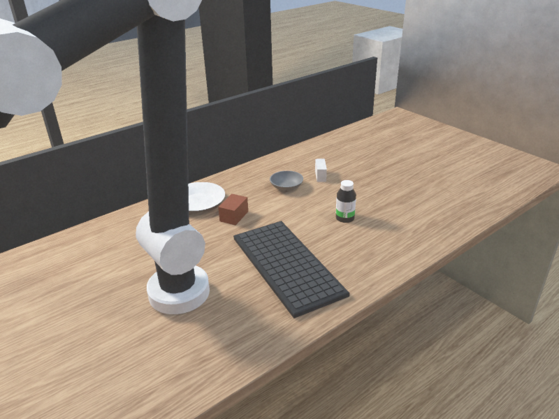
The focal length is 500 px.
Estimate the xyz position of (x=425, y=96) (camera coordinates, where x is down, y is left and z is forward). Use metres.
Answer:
(-0.404, -0.518, 1.784)

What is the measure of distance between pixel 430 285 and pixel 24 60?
171.0 centimetres

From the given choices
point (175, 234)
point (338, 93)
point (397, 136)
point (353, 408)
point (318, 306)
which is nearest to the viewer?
point (175, 234)

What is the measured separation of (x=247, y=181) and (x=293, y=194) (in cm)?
15.1

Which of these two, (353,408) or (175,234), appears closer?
(175,234)

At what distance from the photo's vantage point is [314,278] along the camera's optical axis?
1.05m

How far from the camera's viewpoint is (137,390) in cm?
84.9

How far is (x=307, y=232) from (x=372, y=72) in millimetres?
965

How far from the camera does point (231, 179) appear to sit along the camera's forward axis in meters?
1.46

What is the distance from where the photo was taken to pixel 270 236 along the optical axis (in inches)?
46.72

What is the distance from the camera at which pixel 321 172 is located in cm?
141.8

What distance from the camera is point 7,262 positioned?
1151mm

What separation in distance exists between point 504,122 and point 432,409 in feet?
2.99

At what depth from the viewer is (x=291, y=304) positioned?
1.00 meters

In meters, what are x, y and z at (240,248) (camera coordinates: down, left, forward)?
(0.091, 0.091, 1.175)

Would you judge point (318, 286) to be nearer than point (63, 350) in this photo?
No

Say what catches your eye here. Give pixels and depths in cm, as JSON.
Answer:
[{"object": "block", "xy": [321, 170], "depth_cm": 141.3}, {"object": "bottle", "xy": [346, 202], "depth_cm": 122.6}, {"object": "keyboard", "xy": [291, 269], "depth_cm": 108.3}]

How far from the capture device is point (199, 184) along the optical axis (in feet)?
4.59
